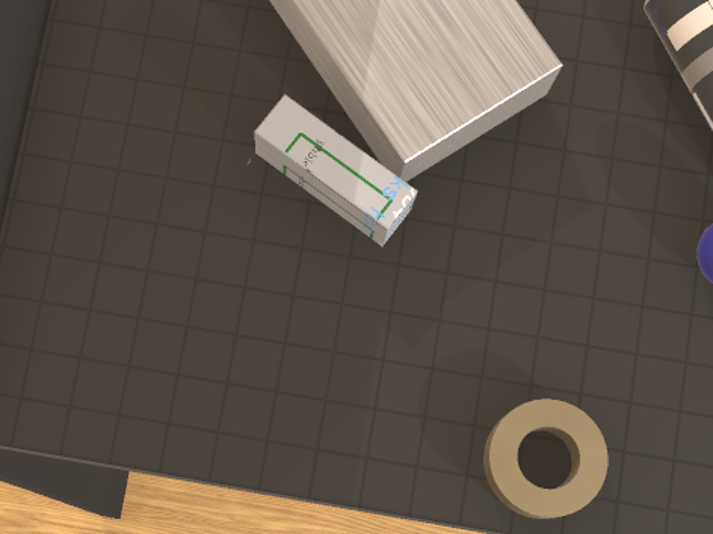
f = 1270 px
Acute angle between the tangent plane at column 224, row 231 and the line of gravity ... 90°
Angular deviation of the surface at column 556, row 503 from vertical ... 90°
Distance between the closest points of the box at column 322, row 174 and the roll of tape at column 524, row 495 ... 4.4 inches
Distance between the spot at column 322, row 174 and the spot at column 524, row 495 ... 7.6 inches
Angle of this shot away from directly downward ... 14°
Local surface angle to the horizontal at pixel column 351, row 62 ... 0°
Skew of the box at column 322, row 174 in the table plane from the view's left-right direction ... 37°
